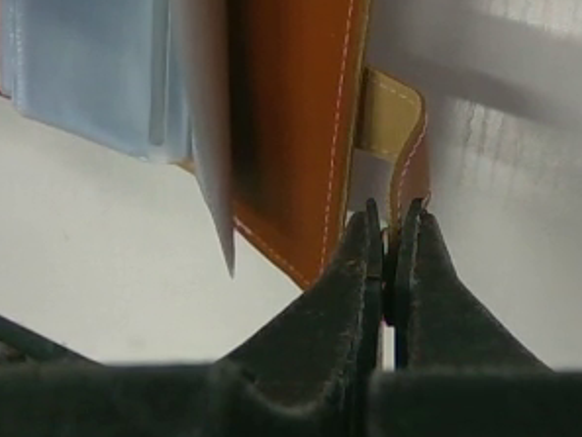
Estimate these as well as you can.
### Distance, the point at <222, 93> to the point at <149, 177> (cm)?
The actual distance between the point at <222, 93> and the point at <149, 177> is close to 7.7 cm.

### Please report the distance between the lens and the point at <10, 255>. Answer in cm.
From the lens, the point at <10, 255> is about 31.1 cm away.

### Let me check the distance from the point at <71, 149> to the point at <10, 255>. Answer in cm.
In the real scene, the point at <71, 149> and the point at <10, 255> are separated by 6.3 cm, point to point.

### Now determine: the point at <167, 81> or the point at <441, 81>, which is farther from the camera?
Comparing the point at <167, 81> with the point at <441, 81>, the object at greater depth is the point at <167, 81>.

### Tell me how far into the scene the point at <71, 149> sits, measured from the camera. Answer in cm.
The range from the camera to the point at <71, 149> is 27.1 cm.

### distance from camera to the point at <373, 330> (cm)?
The camera's distance to the point at <373, 330> comes out to 9.5 cm.

